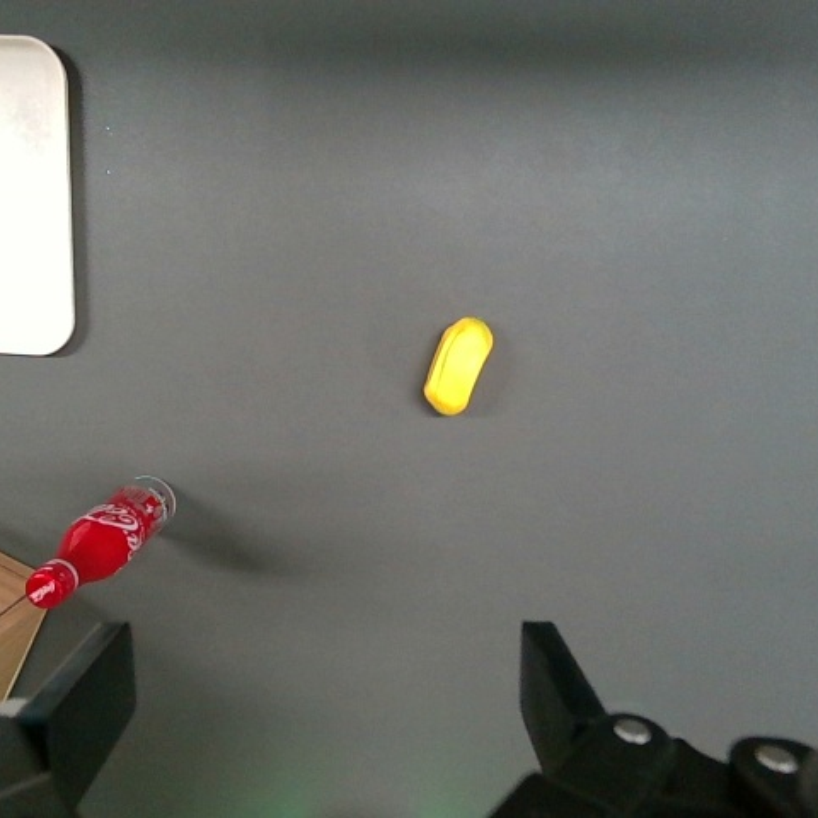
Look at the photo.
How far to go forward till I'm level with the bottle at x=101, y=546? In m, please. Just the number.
0.336
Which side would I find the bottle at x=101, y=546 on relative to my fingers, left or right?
left
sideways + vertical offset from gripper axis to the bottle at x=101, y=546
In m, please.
0.191 left, then 0.095 down
